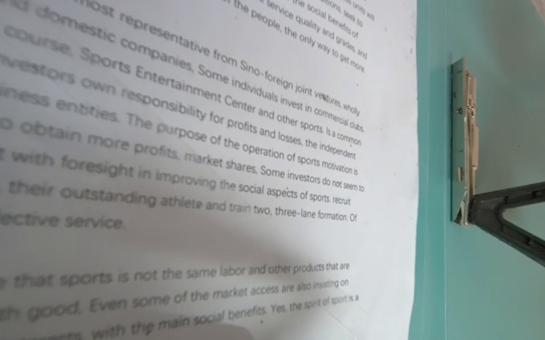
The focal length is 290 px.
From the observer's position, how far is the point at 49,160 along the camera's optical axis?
3.02 inches

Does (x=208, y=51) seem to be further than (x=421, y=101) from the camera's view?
No

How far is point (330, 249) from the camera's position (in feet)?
0.36

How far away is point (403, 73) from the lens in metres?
0.14

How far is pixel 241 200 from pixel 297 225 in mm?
23

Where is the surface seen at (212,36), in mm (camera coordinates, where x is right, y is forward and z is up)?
(-17, 100, 39)

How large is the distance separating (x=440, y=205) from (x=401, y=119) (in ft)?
0.17

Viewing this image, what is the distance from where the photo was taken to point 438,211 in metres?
0.15

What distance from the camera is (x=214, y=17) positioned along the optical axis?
0.10 m

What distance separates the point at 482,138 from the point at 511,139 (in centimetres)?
5.5

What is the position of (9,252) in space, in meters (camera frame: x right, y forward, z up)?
(-0.055, 0.071, -0.017)

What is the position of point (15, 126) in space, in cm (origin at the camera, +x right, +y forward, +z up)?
(-5.5, 7.5, 0.8)

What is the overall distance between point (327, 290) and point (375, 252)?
0.098 ft

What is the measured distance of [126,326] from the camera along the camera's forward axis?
0.253 feet

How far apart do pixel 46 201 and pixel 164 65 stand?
0.143 feet

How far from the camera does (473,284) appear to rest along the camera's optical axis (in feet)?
0.53

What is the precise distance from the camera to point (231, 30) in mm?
103

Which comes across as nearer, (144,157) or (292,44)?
(144,157)

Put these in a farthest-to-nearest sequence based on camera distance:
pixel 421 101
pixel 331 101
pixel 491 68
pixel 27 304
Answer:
pixel 491 68, pixel 421 101, pixel 331 101, pixel 27 304

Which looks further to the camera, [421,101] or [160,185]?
[421,101]

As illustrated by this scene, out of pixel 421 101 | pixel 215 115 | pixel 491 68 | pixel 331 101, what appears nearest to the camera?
pixel 215 115

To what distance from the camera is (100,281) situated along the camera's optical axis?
76mm
